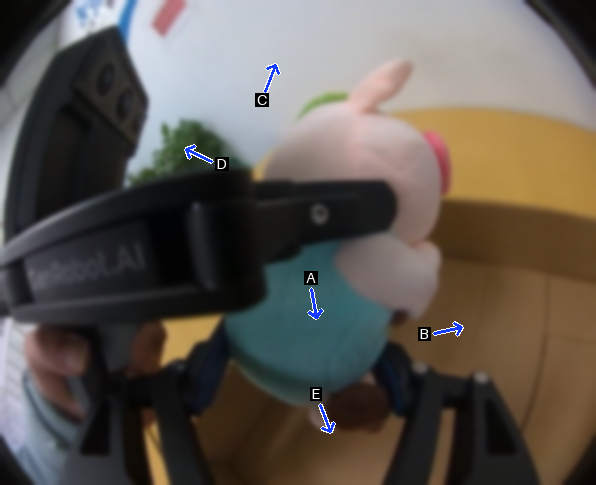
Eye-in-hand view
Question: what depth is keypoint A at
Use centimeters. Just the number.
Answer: 8.2

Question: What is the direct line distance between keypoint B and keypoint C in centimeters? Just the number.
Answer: 81.0

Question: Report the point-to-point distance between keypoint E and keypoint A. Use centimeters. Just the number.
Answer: 16.4

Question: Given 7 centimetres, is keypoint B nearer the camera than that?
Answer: no

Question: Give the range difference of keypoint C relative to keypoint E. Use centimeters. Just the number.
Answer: 37.0

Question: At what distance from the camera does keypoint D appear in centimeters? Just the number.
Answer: 84.2

